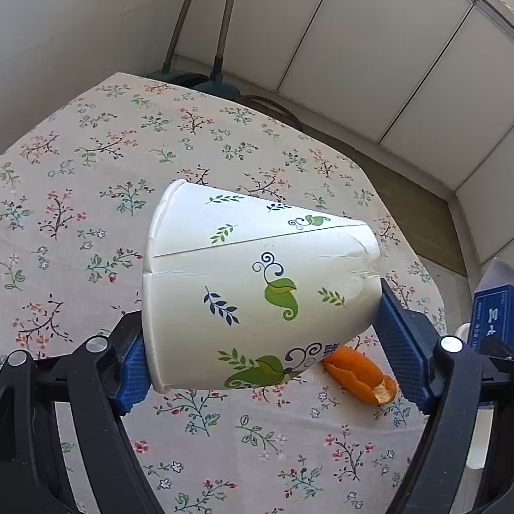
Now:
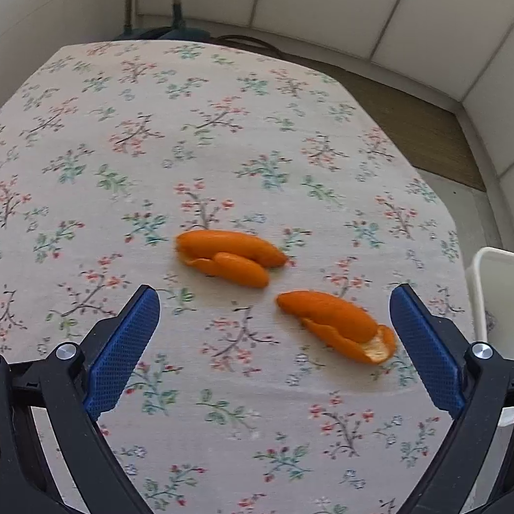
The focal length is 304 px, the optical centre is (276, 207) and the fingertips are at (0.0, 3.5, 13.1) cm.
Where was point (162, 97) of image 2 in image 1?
[219, 155]
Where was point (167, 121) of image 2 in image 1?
[223, 179]
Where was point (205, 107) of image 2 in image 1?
[256, 173]
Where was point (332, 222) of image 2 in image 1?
[350, 289]
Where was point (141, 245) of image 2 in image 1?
[194, 285]
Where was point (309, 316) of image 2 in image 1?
[333, 362]
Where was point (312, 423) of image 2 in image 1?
[326, 449]
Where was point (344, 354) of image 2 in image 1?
[356, 395]
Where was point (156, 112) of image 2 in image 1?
[213, 168]
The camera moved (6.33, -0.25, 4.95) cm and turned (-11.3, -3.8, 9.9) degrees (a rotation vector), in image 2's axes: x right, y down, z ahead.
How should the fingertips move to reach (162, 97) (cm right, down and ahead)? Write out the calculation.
Match in image 1: (219, 155)
Lens distortion: too large to triangulate
Estimated depth ~ 30.6 cm
Right of the camera ~ -12.7 cm
Down from the camera ~ -12.2 cm
Offset = (right, down, depth) - fingertips = (-12.7, -12.2, 30.6) - (0.0, 3.5, 13.1) = (-12.7, -15.7, 17.5) cm
Between the fingers? no
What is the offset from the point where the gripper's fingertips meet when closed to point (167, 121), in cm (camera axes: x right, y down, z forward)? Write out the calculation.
Match in image 1: (223, 179)
Lens distortion: too large to triangulate
Estimated depth ~ 29.2 cm
Right of the camera ~ -11.3 cm
Down from the camera ~ -9.0 cm
Offset = (right, down, depth) - fingertips = (-11.3, -9.0, 29.2) - (0.0, 3.5, 13.1) = (-11.3, -12.5, 16.1) cm
Between the fingers? no
